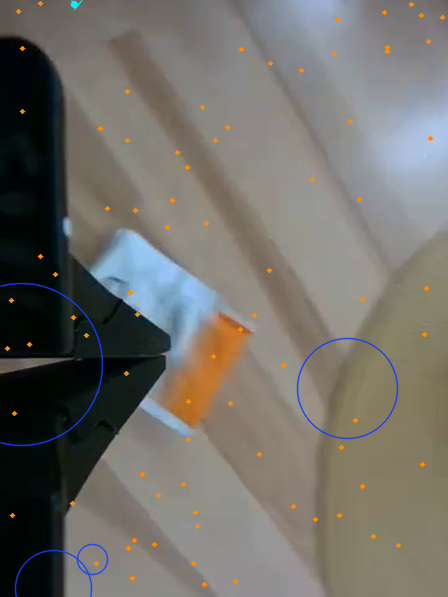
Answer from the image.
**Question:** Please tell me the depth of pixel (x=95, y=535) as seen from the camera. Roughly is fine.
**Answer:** around 7 inches

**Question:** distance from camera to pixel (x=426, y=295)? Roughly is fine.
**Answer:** around 10 inches

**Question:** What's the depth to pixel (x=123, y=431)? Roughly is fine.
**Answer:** around 7 inches

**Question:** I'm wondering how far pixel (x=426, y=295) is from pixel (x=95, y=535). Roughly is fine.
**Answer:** around 9 inches

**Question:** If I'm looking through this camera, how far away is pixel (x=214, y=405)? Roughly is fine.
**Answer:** around 8 inches

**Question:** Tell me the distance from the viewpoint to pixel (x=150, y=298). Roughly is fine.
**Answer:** around 8 inches

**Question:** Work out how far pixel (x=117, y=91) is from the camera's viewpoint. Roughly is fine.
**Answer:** around 8 inches

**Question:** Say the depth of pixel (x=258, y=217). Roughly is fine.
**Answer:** around 9 inches

